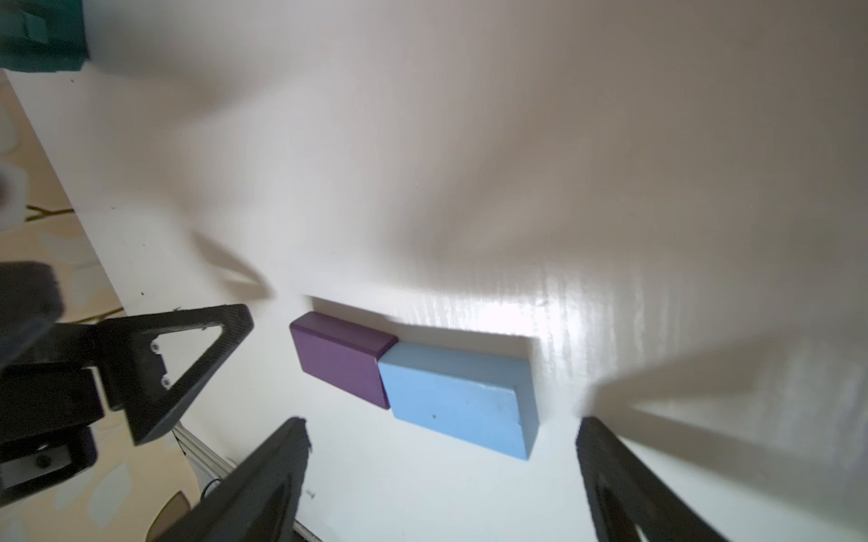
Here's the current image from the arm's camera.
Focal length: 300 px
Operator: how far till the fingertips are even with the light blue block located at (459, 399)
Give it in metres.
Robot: 0.015 metres.
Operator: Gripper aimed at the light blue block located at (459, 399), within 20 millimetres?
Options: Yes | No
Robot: Yes
